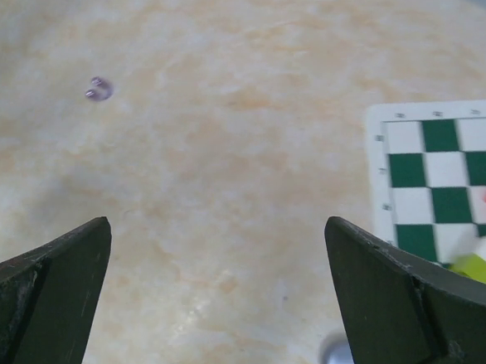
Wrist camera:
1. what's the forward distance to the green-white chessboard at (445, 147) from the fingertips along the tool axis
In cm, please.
18.0 centimeters
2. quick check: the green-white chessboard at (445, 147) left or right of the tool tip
right
